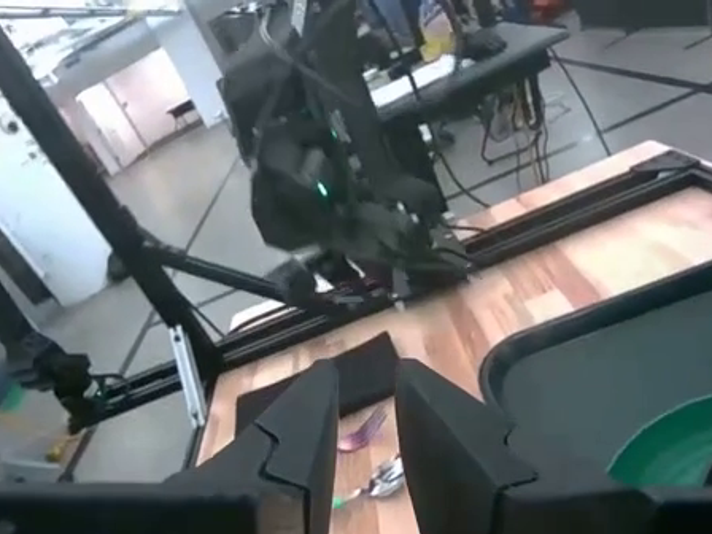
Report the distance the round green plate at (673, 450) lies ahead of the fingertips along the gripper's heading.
21 cm

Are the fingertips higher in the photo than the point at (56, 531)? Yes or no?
yes

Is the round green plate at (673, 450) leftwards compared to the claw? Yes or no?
no

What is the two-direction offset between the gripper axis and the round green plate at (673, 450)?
right by 25 cm, down by 19 cm

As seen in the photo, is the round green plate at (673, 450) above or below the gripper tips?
below

